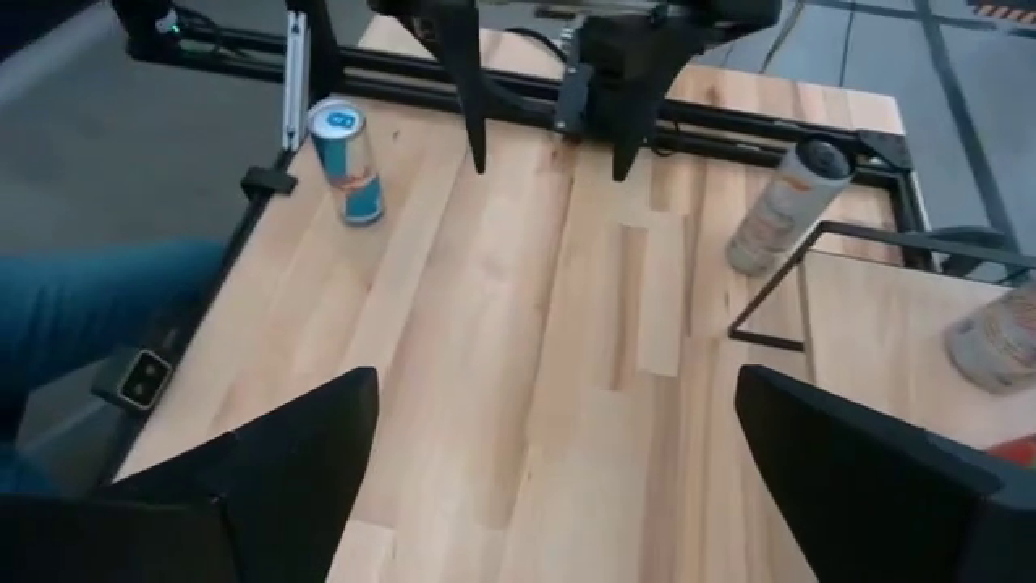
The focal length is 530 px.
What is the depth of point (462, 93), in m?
0.245
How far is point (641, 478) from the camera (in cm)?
46.2
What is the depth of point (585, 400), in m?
0.496
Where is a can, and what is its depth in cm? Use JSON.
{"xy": [335, 115], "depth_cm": 48.5}
